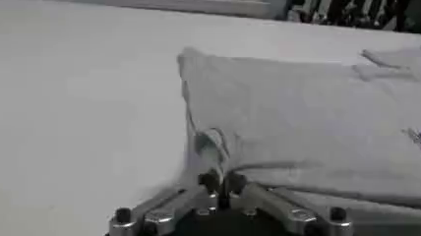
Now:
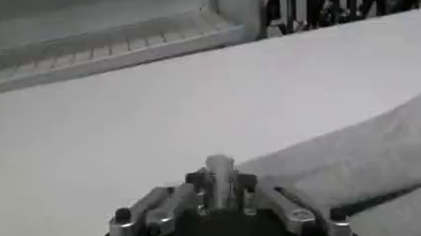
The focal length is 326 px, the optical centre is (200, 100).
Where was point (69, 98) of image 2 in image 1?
[100, 22]
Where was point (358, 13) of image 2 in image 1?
[376, 23]
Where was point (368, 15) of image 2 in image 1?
[385, 27]
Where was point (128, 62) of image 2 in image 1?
[152, 5]
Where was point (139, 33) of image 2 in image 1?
out of view
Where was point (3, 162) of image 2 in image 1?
[41, 59]
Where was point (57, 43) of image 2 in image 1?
out of view
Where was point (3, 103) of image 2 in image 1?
[39, 9]
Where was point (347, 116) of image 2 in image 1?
[333, 103]
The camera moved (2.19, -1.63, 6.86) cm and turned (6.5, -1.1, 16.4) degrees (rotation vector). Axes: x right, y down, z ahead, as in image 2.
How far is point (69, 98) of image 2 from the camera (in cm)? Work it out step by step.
Match in image 1: (100, 22)
Lens distortion: small
With the camera's turn undone = (100, 22) rotated by (-6.5, 1.1, -16.4) degrees = (96, 90)
Shift in x = 96 - 69 = 27 px
Pixels from centre = 96 - 200 = -104 px
Depth = (focal length * move right - pixels from centre * move ahead) / shift = (326 * 2.19 - (-104) * 6.86) / 27 = (713.94 - (-713.44)) / 27 = 1427.38 / 27 = 52.9 cm
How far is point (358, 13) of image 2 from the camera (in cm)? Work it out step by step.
Match in image 1: (376, 23)
Lens distortion: small
With the camera's turn undone = (376, 23) rotated by (-6.5, 1.1, -16.4) degrees = (356, 14)
Shift in x = 356 - 358 = -2 px, too small to triangulate
Estimated depth: about 128.0 cm
